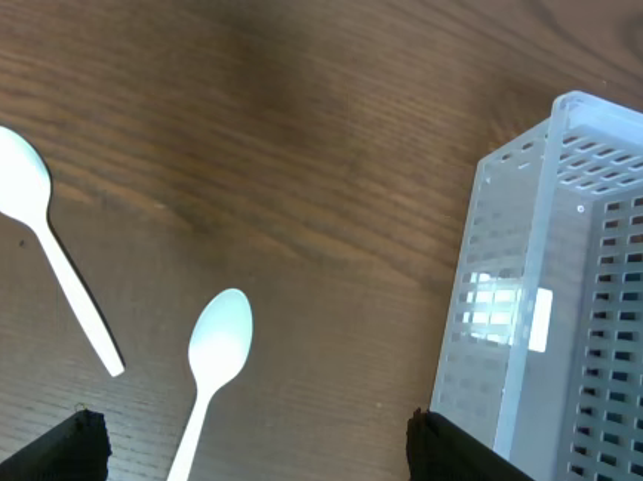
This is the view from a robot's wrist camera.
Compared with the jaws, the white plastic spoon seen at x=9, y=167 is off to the left.
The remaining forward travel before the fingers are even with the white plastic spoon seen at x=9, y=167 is 8.4in.
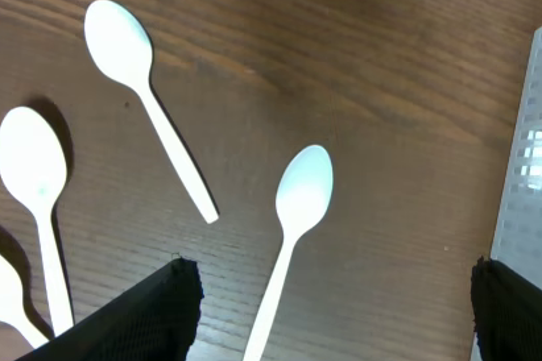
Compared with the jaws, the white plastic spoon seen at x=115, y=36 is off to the left.
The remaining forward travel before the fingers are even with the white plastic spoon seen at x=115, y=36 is 8.5in.
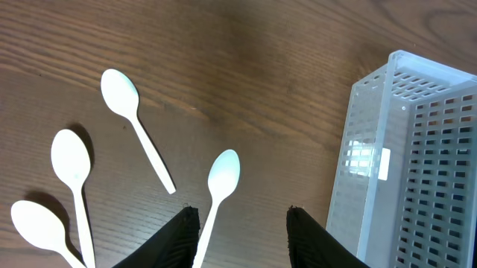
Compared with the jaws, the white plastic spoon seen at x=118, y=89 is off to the left.
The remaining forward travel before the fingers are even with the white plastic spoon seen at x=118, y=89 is 8.4in.
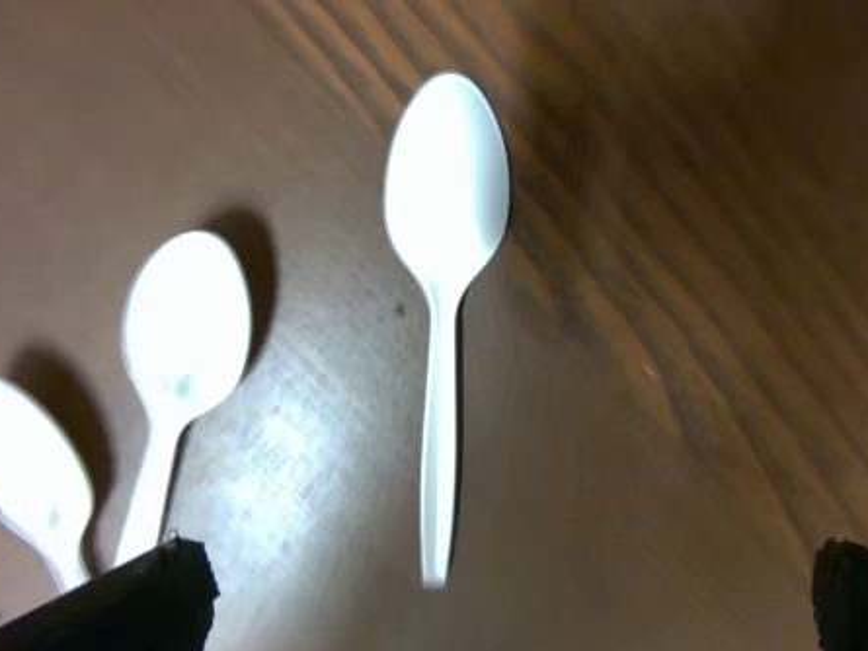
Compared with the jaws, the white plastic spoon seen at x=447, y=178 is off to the left.
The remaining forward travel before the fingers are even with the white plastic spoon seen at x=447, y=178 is 4.9in.
